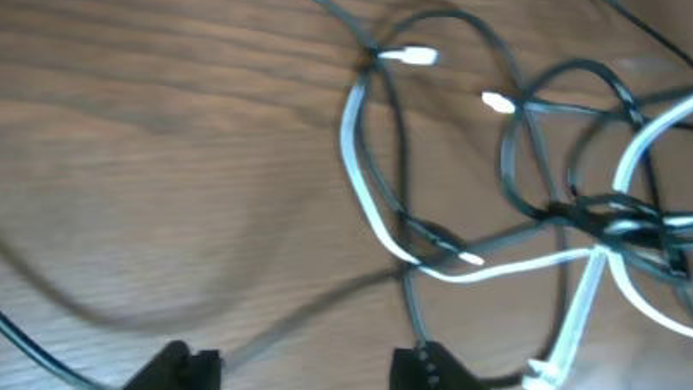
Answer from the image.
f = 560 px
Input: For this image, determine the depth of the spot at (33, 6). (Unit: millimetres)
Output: 219 millimetres
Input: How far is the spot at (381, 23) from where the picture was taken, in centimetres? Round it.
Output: 32 centimetres
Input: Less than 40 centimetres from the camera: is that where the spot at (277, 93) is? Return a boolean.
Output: True
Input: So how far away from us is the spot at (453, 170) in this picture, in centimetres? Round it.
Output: 35 centimetres
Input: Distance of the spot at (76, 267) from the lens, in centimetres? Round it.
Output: 23 centimetres
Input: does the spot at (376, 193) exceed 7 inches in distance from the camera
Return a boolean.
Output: True
